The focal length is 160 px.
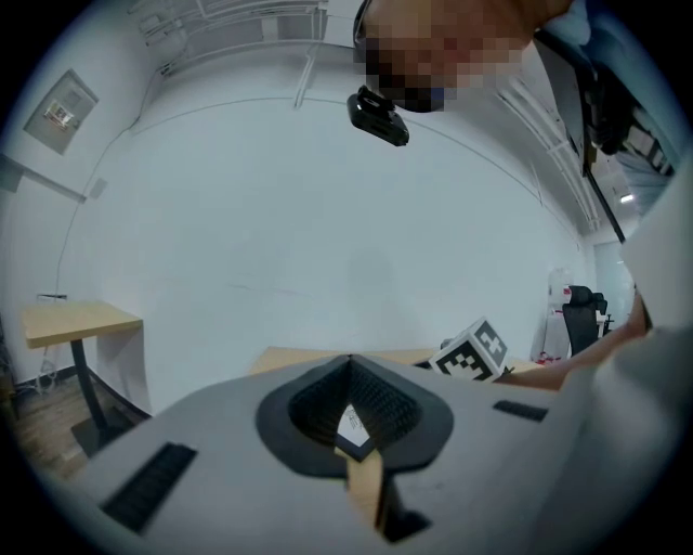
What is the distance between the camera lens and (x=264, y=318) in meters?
0.58

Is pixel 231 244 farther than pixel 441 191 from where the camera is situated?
No

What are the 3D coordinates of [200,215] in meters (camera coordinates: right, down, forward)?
(-0.594, -0.254, 0.505)

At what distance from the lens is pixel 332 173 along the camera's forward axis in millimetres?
575

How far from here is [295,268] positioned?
1.915ft

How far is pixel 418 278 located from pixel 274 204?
0.65 m

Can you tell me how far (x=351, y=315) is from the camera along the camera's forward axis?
63.0cm

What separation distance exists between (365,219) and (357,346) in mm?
509

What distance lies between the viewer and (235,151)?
0.50 metres

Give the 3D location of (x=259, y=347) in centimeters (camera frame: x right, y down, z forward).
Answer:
(-35.5, 28.0, 58.1)

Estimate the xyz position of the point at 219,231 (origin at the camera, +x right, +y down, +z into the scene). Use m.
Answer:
(-0.497, -0.180, 0.525)

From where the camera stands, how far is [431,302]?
0.68 m

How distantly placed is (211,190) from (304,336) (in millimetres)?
709

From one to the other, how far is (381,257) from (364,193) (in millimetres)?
263

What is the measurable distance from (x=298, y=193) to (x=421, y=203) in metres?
0.51

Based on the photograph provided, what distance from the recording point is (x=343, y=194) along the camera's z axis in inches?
23.18

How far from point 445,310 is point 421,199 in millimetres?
516

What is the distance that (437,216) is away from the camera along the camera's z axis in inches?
25.78

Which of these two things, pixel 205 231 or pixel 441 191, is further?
pixel 441 191

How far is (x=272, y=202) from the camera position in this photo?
21.67 inches
